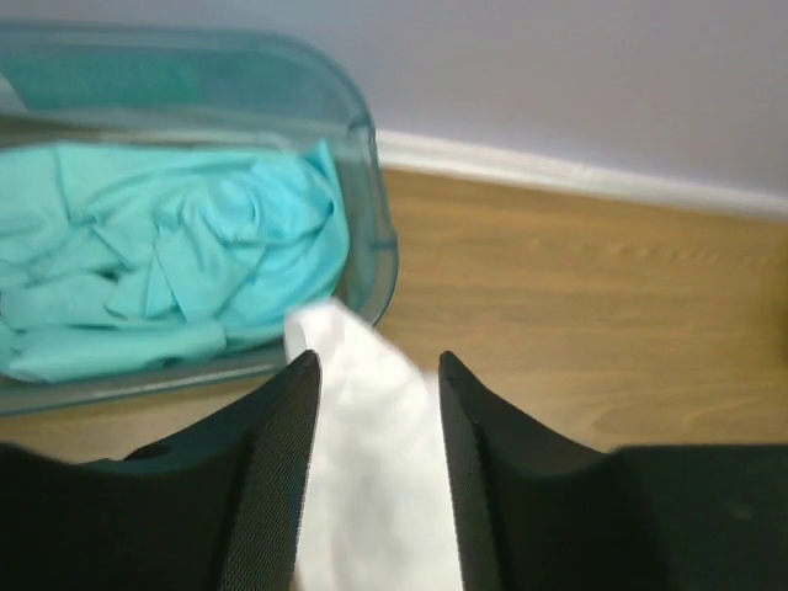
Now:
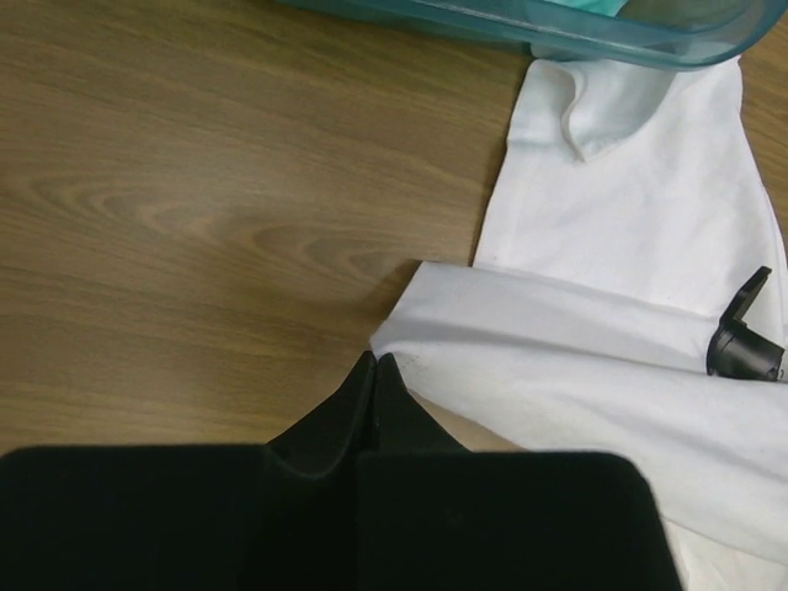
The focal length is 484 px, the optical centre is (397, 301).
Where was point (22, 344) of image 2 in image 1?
out of view
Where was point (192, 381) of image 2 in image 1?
out of view
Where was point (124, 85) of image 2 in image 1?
out of view
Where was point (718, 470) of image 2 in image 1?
out of view
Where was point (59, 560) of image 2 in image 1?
on the gripper
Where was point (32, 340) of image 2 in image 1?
out of view
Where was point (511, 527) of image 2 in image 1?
on the gripper
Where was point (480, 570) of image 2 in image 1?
on the gripper
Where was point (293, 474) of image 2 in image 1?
on the gripper
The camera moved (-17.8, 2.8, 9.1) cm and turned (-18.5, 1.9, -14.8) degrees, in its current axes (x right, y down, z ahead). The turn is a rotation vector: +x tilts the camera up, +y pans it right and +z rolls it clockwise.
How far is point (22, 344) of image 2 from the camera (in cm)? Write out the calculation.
Match in image 1: out of view, so can't triangulate
Estimated depth ≈ 21.4 cm
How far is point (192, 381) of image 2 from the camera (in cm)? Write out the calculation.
Match in image 1: out of view, so can't triangulate
Estimated depth ≈ 23.7 cm
